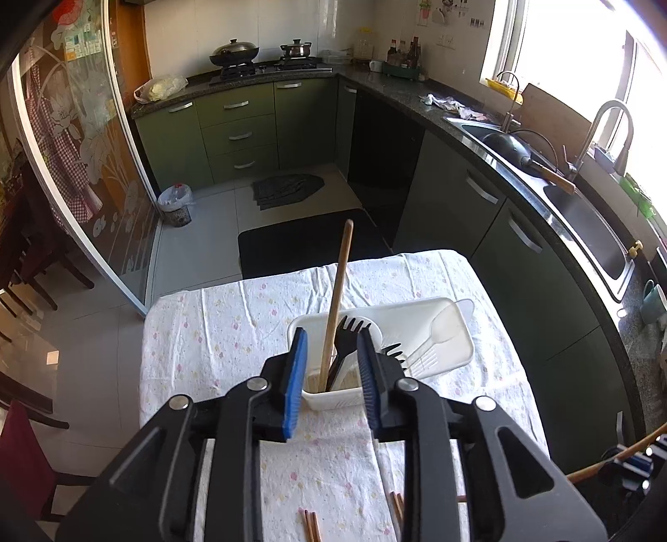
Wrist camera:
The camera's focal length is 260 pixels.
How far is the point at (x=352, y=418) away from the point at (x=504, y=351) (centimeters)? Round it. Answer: 27 cm.
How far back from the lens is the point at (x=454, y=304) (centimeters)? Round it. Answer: 21 cm.
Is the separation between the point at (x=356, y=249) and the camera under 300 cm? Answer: Yes.
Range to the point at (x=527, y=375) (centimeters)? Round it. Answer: 55 cm.
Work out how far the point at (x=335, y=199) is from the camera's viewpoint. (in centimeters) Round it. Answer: 165 cm.
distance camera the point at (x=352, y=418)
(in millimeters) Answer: 284 mm.
